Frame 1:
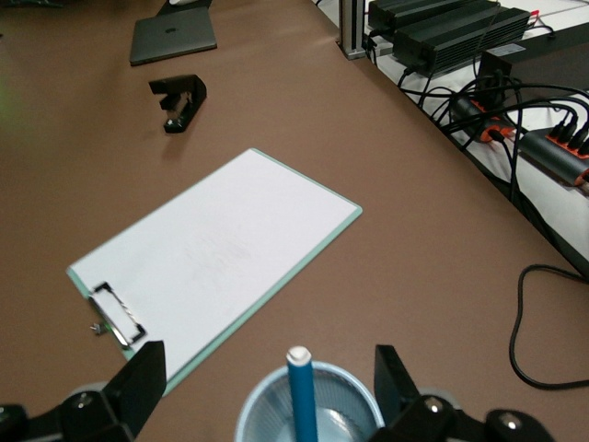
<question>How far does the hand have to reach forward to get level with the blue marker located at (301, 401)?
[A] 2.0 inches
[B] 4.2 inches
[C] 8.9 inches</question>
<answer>A</answer>
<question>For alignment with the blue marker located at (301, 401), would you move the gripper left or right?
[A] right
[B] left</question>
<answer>A</answer>
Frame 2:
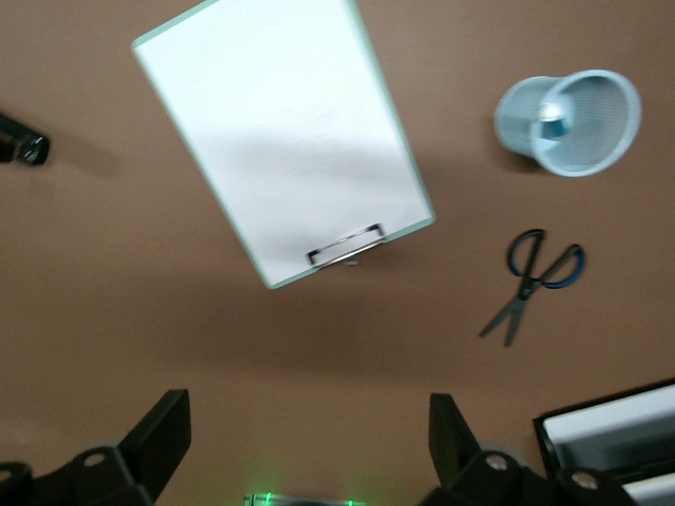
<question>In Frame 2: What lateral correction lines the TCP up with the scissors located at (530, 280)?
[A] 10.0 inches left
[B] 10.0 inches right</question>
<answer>B</answer>
